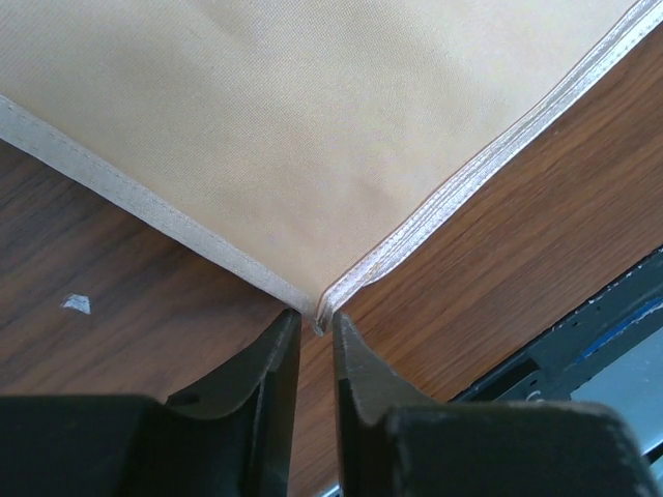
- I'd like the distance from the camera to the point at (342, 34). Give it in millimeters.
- Around 110 millimeters.
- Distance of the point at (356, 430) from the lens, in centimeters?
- Approximately 4.2 centimeters.
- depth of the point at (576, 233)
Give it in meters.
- Roughly 0.212 meters from the viewpoint.
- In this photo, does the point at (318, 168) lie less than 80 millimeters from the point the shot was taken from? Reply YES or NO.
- NO.
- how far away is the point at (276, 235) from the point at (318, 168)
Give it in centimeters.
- 2.7 centimeters
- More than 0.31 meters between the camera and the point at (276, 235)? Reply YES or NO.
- NO.
